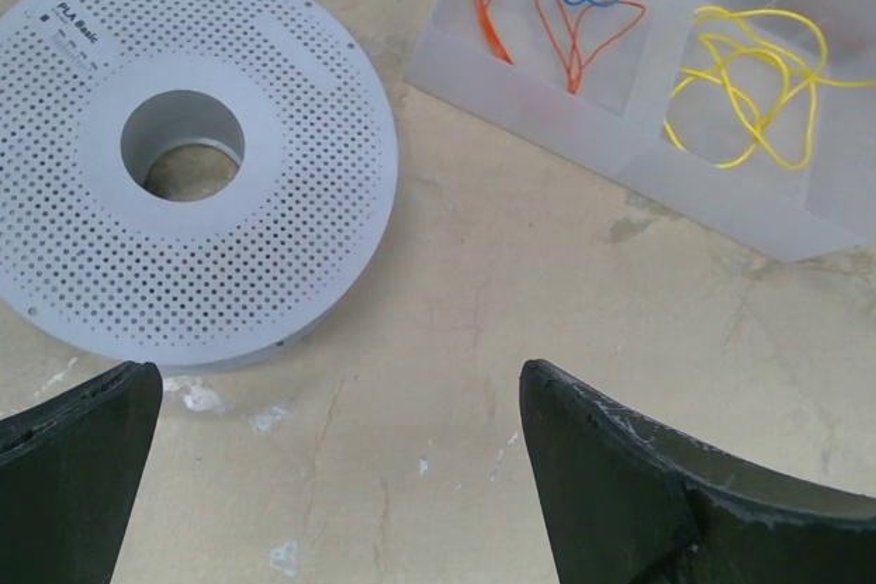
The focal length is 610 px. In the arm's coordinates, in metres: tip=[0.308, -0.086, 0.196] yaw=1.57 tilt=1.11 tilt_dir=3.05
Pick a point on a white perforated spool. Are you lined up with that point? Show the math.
White perforated spool: at (179, 284)
Where the gripper would land if lowered vertically: (292, 409)
Error right in the image ≈ -0.054 m
Error up in the image ≈ 0.048 m
Image right, in the arm's axes = (cos(yaw), sin(yaw)) = (cos(1.57), sin(1.57)) = (0.001, 1.000)
Image up, in the arm's axes = (-sin(yaw), cos(yaw)) = (-1.000, 0.001)
Move = error right · image right + error up · image up = -0.054 · (0.001, 1.000) + 0.048 · (-1.000, 0.001) = (-0.048, -0.054) m
Goal = tip + move = (0.308, -0.086) + (-0.048, -0.054) = (0.260, -0.140) m
Length of the move = √((-0.048)² + (-0.054)²) = 0.072 m
Lined up (within 0.02 m)? 0.072 ≥ 0.02, so no
